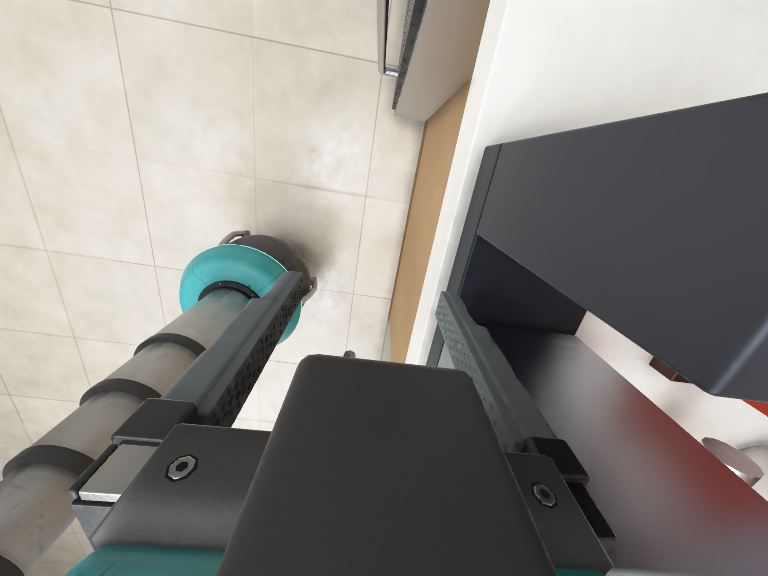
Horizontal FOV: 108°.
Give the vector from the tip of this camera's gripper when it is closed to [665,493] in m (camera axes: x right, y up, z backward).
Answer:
(0.123, -0.081, 0.053)

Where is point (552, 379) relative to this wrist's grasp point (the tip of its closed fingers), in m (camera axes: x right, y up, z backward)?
(0.112, -0.053, -0.007)

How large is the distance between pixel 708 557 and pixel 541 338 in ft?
0.452

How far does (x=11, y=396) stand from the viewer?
144.9cm

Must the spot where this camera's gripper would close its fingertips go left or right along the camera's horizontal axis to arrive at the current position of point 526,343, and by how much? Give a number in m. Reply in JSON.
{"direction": "right", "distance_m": 0.115}

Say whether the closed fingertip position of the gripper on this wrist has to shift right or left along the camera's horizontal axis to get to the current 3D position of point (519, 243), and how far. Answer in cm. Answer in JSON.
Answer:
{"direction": "right", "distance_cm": 7.6}

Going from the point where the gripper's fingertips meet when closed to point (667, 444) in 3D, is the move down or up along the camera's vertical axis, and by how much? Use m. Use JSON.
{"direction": "down", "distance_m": 0.075}

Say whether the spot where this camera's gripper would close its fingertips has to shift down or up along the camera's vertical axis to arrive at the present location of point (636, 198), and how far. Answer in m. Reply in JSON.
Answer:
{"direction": "up", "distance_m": 0.030}

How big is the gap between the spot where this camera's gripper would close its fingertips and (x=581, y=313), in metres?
0.181

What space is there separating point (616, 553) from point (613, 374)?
130 millimetres

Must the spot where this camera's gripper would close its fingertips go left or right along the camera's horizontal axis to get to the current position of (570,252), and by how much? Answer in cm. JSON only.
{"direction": "right", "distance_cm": 7.7}

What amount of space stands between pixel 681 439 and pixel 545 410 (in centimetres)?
7.0

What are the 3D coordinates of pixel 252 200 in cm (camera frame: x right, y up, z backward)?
(-50.7, 33.7, -108.2)

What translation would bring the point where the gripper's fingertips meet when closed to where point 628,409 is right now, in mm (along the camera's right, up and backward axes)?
(147, -66, 8)

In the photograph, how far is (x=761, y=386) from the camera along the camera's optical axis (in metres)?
0.058

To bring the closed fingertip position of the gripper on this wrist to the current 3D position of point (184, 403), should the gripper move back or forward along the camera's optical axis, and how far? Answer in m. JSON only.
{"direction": "back", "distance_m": 0.099}

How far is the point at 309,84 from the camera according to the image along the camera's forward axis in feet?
3.075

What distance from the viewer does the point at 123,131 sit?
0.984 m

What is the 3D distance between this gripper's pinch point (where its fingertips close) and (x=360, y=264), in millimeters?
1032

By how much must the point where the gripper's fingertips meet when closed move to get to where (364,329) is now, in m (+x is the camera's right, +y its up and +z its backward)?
(-0.084, -0.191, -1.151)
